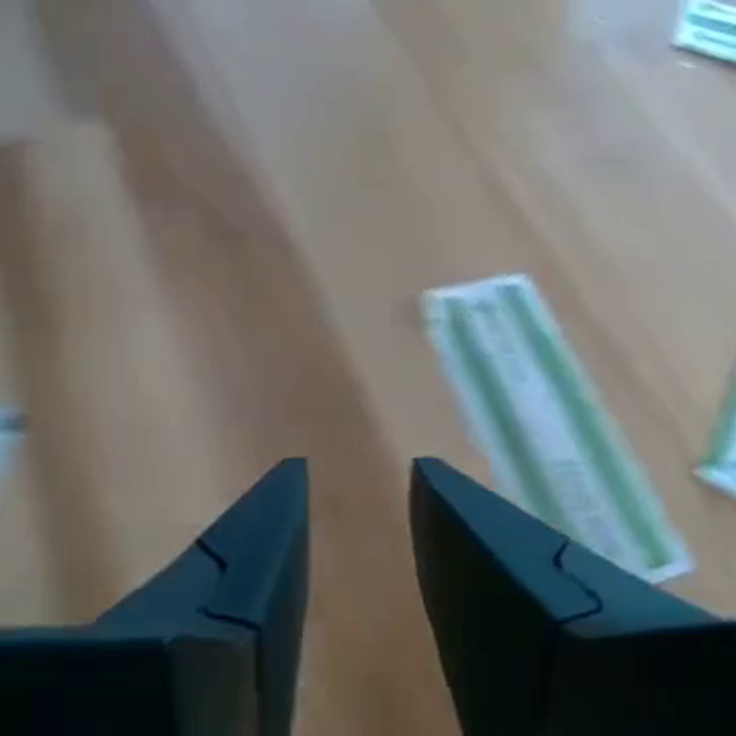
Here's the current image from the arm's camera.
[request] If x were measured leftward from the right edge, which of the green-and-white strip packet at [567, 473] and the image centre would have the higher x, the object or the centre?
[reply] the centre
[request] If this photo were placed immediately to the left of another photo, would the green-and-white strip packet at [567, 473] be closer to the join than to this photo's outer edge?
[reply] yes
